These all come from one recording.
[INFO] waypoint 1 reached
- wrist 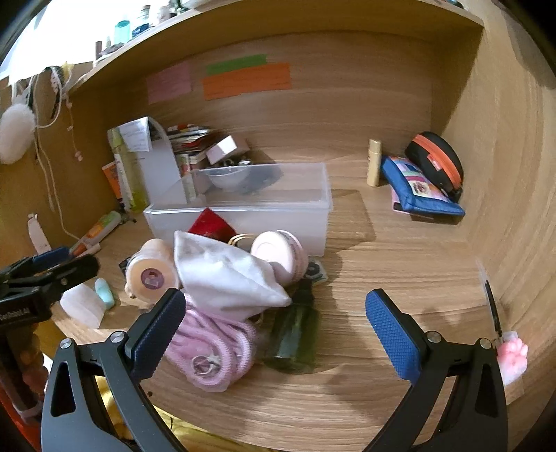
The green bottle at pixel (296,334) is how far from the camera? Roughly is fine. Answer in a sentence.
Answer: It's roughly 154 millimeters from the lens.
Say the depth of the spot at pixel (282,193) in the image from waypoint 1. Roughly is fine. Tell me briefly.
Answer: Roughly 394 millimeters.
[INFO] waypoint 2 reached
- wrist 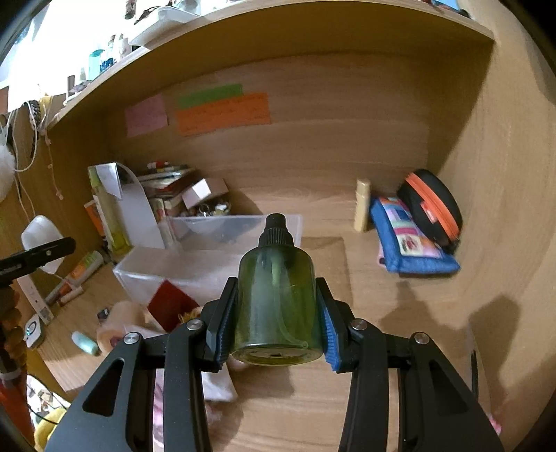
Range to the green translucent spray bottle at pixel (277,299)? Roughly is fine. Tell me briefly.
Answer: 84 millimeters.
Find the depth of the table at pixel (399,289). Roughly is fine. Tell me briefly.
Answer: Around 265 millimeters.
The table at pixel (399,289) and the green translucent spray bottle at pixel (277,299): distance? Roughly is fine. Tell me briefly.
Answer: Just about 261 millimeters.
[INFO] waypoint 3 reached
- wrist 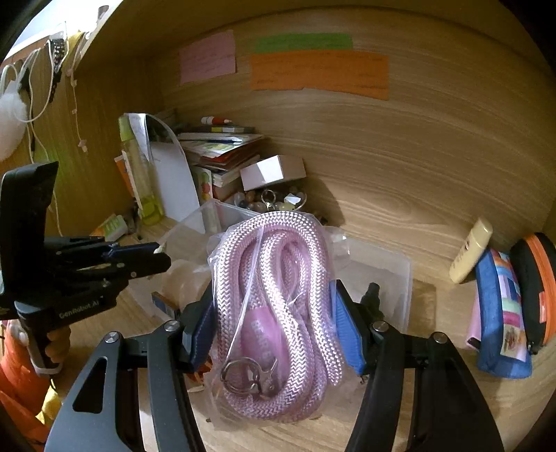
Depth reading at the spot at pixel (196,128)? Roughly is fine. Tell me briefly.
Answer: Looks like 343 millimeters.
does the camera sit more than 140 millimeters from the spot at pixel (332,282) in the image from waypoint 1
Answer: yes
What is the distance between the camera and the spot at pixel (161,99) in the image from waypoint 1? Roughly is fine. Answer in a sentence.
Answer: It's roughly 428 millimeters from the lens.
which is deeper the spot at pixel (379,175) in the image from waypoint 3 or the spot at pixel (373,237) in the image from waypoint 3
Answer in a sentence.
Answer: That would be the spot at pixel (373,237) in the image from waypoint 3.
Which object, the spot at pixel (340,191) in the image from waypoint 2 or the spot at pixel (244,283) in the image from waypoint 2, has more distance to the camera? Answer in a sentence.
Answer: It would be the spot at pixel (340,191) in the image from waypoint 2.
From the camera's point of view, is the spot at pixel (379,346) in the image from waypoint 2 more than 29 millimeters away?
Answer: yes
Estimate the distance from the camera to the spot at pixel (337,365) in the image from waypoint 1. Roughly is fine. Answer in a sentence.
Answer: I'd estimate 155 millimeters.
